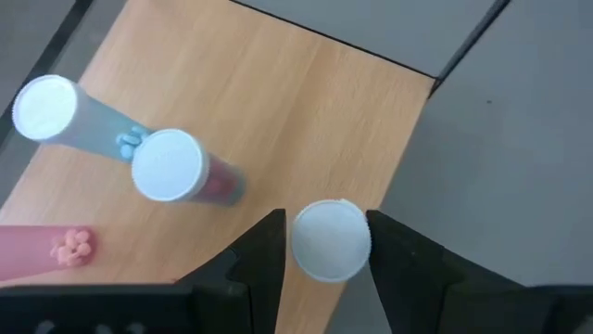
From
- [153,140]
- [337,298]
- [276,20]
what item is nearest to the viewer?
[153,140]

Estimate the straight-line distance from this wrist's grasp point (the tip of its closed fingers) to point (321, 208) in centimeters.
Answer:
1.5

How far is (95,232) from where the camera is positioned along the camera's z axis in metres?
0.17

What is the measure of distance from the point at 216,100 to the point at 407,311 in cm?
14.6

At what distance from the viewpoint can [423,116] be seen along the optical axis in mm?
207

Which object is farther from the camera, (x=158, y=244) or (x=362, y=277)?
(x=362, y=277)

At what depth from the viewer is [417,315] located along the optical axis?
0.225 ft

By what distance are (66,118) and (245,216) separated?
0.09 m

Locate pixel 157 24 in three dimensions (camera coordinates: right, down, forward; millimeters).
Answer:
(-88, -91, 186)

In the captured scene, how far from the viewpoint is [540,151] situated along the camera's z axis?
196mm

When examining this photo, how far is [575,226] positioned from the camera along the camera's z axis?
0.19m

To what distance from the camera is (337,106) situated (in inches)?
6.59

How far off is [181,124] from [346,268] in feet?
0.42

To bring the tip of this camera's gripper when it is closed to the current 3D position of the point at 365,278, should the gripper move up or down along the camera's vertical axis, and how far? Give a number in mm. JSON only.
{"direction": "down", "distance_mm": 51}

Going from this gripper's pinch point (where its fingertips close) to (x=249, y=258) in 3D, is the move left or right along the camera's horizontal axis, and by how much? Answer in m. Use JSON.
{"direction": "left", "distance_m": 0.021}

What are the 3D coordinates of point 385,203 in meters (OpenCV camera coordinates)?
(0.058, 0.022, 0.199)

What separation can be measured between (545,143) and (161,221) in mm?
245

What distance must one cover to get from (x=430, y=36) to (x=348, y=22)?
0.198 feet

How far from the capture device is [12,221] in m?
0.17

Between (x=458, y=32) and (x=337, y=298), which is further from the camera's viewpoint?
(x=458, y=32)

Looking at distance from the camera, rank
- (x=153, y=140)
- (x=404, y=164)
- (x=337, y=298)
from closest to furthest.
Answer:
(x=153, y=140), (x=337, y=298), (x=404, y=164)

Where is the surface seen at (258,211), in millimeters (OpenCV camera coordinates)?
(-22, 22, 161)

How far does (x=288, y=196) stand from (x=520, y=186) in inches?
6.02

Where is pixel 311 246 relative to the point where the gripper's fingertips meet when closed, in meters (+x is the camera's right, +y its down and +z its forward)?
(-0.006, 0.005, -0.015)

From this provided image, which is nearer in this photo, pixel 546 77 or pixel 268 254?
pixel 268 254

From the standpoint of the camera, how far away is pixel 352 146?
0.534 feet

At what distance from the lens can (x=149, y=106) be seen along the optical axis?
177 mm
